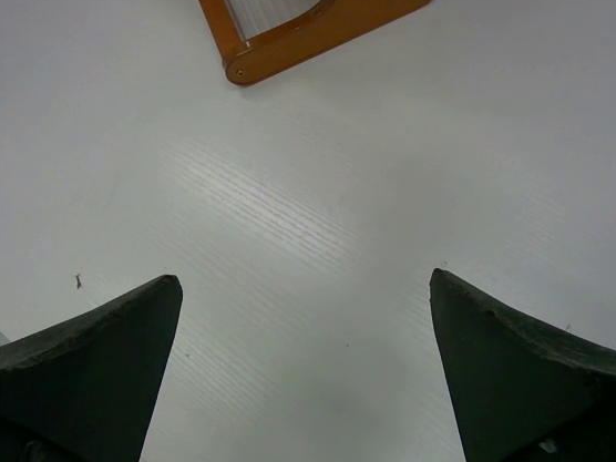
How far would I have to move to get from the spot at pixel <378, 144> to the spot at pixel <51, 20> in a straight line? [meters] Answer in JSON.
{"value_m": 0.351}
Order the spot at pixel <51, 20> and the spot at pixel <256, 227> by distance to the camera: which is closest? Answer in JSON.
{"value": "spot at pixel <256, 227>"}
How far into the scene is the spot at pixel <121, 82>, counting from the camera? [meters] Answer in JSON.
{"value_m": 0.400}
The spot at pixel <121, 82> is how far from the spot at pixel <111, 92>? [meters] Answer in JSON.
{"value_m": 0.013}
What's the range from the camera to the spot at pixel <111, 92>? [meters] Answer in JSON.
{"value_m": 0.399}
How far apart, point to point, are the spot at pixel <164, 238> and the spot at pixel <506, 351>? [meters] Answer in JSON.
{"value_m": 0.312}
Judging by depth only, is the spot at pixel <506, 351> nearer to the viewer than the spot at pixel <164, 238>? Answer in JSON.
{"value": true}
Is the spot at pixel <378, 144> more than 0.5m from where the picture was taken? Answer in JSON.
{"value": false}
